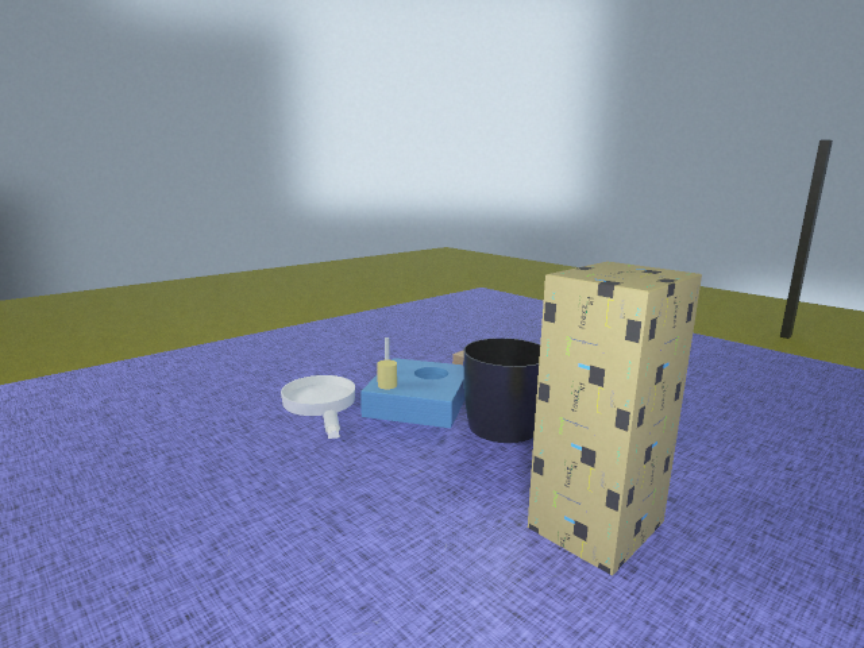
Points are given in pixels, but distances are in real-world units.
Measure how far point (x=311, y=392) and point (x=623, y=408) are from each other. approx. 43.4 centimetres
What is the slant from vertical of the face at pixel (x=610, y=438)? approx. 0°
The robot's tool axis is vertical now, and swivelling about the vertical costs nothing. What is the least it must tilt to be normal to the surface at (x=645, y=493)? approx. 90°
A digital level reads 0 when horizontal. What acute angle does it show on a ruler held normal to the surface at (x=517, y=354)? approx. 2°
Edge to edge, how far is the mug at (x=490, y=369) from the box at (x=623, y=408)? approx. 8.4 centimetres
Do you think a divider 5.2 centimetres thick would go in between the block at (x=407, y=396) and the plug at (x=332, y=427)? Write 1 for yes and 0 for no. 0
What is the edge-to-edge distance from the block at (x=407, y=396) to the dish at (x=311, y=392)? approx. 2.3 centimetres
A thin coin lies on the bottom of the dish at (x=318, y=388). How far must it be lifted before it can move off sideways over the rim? approx. 1.2 centimetres
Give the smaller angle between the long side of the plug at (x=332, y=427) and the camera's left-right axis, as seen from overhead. approx. 76°
